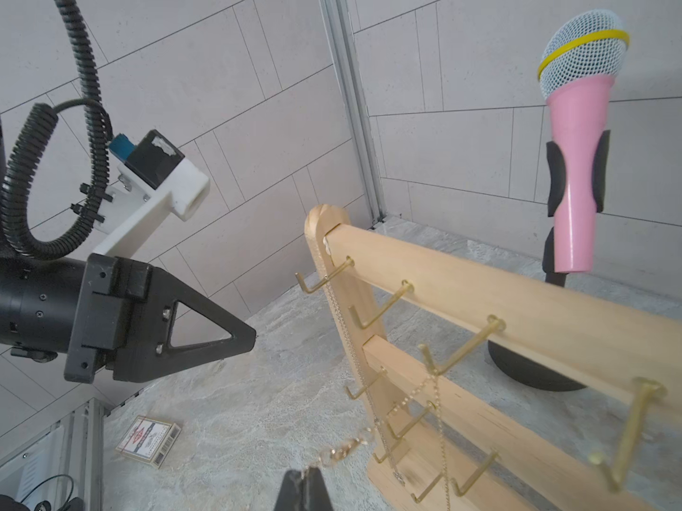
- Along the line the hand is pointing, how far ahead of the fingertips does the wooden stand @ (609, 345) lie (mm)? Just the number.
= 12
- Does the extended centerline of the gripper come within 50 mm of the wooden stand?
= no
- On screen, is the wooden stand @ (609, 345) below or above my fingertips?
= above
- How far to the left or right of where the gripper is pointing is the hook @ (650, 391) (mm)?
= right 91
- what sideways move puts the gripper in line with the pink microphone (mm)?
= right 201
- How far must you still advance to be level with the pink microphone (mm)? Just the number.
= 216
